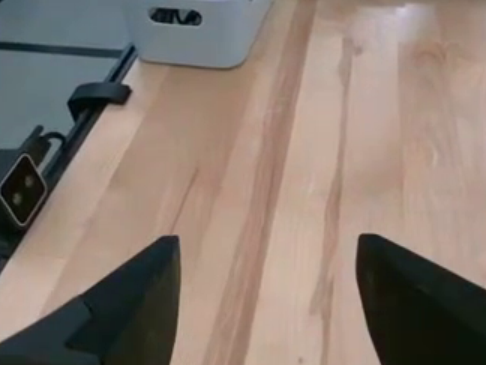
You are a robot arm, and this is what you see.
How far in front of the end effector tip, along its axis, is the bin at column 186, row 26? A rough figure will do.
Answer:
0.40 m
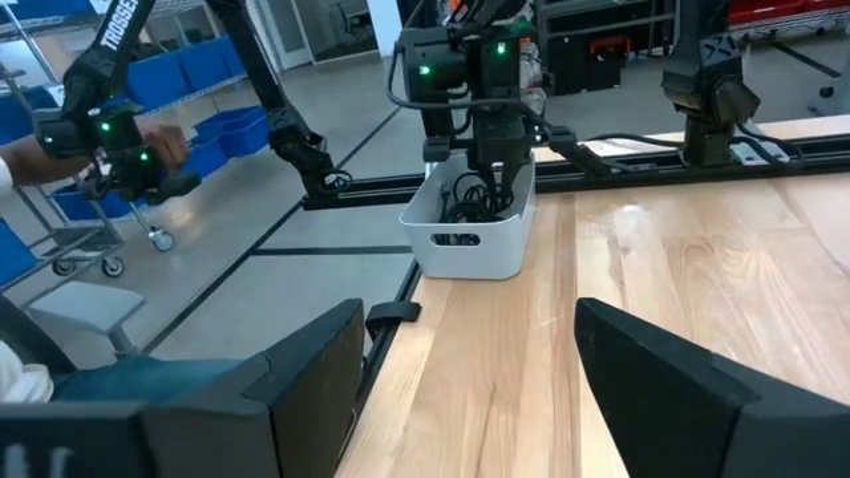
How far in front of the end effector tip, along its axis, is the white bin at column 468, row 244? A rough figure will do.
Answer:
0.35 m
